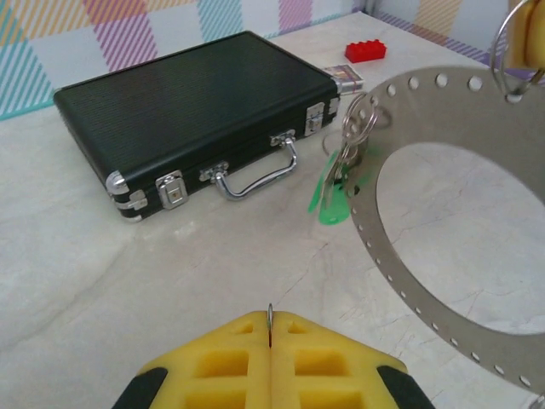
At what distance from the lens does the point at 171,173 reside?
32.4 cm

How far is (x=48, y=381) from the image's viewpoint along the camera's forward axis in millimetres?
249

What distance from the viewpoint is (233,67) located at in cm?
43.5

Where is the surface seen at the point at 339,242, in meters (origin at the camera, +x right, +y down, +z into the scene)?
(0.071, 0.036, 0.331)

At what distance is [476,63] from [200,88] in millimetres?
495

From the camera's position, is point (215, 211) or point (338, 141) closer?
point (215, 211)

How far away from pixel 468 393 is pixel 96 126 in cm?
41.1

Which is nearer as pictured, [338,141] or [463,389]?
[463,389]

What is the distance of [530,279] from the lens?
0.995 feet

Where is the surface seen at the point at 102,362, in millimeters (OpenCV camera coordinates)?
(-128, 122, 258)

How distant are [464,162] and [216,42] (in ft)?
1.230

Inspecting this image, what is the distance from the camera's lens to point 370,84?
53.1cm

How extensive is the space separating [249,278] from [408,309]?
140 millimetres

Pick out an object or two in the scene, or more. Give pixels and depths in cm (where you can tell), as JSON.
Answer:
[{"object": "keyring", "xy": [460, 106]}, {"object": "black case", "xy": [196, 111], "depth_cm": 37.0}, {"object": "keys", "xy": [334, 189]}]

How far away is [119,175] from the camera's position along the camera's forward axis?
30.0 cm

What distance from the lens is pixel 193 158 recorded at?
1.099 feet

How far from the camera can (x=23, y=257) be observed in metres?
0.321

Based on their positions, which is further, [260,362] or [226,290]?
[226,290]
